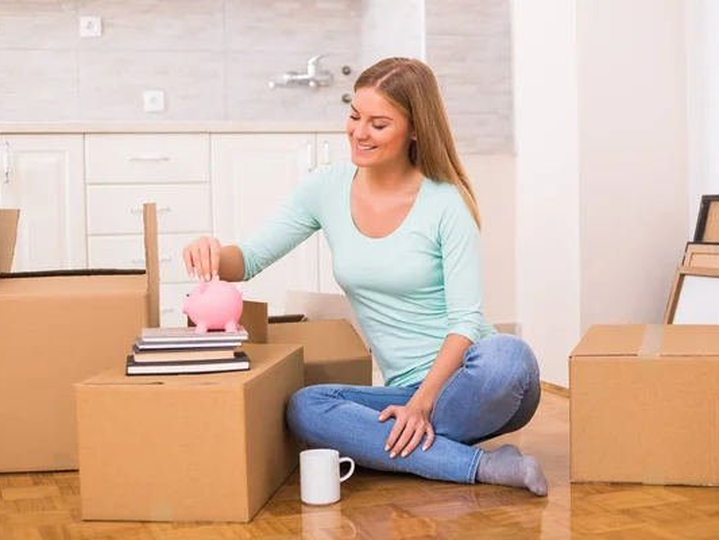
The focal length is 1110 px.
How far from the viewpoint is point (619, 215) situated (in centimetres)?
322

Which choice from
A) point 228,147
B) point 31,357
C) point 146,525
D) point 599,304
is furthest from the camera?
point 228,147

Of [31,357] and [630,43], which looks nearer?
[31,357]

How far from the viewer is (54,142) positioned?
3.68 m

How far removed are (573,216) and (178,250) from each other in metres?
1.36

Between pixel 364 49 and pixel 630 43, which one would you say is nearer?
pixel 630 43

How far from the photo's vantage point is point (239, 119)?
4.41 metres

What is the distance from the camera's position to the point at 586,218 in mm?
3185

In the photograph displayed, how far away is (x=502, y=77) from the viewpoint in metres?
3.68

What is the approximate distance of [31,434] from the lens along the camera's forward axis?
2.33 metres

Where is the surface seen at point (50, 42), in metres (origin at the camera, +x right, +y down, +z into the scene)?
(-1.19, -0.87, 4.27)

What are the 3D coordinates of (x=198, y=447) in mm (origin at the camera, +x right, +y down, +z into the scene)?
(-277, 306, 1915)

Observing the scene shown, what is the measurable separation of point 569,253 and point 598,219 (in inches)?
5.2

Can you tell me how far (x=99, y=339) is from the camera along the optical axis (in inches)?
91.3

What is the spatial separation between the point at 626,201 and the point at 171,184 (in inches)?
59.6

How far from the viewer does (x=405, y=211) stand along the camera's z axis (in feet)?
7.58

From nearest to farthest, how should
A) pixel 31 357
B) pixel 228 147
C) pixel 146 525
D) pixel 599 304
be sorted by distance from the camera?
pixel 146 525 → pixel 31 357 → pixel 599 304 → pixel 228 147

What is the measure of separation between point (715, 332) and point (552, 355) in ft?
3.40

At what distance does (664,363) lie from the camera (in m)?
2.11

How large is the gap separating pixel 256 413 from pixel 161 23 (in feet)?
8.96

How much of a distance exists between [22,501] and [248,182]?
186cm

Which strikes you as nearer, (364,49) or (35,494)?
(35,494)

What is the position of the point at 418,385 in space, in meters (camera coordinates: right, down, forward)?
(0.12, 0.24, 2.32)
